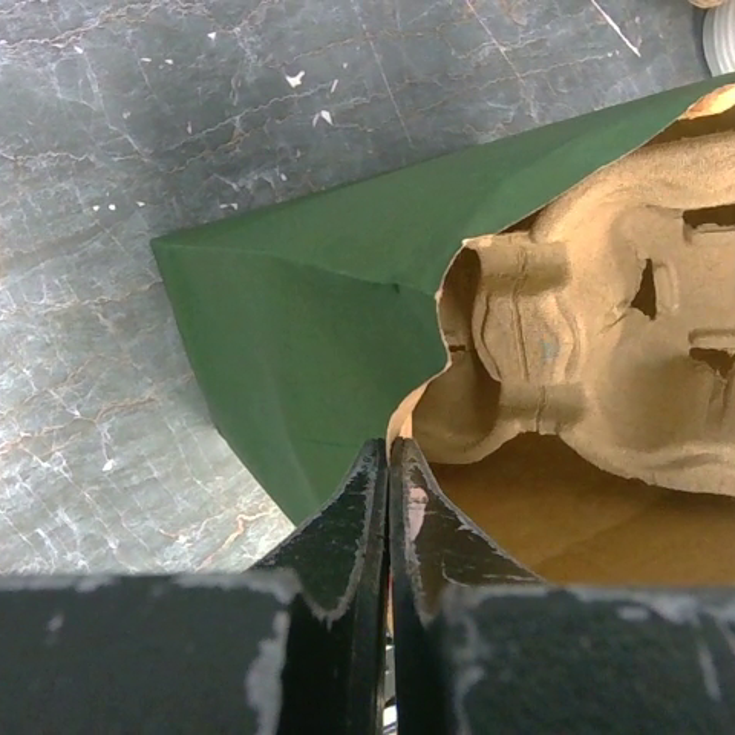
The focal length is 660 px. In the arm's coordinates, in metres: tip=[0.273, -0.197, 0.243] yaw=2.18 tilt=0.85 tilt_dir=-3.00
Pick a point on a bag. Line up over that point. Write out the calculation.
Bag: pixel (303, 282)
Going straight down, the gripper lands at: (319, 415)
Gap right in the image ~ -0.006 m
Gap up in the image ~ 0.037 m
Image right, in the arm's axes = (cos(yaw), sin(yaw)) = (cos(2.18), sin(2.18)) = (-0.572, 0.820)
Image up, in the arm's axes = (-sin(yaw), cos(yaw)) = (-0.820, -0.572)
Move = gap right * image right + gap up * image up = -0.006 * (-0.572, 0.820) + 0.037 * (-0.820, -0.572) = (-0.027, -0.026) m
Target = tip + move = (0.273, -0.197) + (-0.027, -0.026) = (0.246, -0.223) m
Length of the move = sqrt((-0.027)**2 + (-0.026)**2) = 0.037 m
Lined up before moving (within 0.02 m)? 0.037 >= 0.02, so no
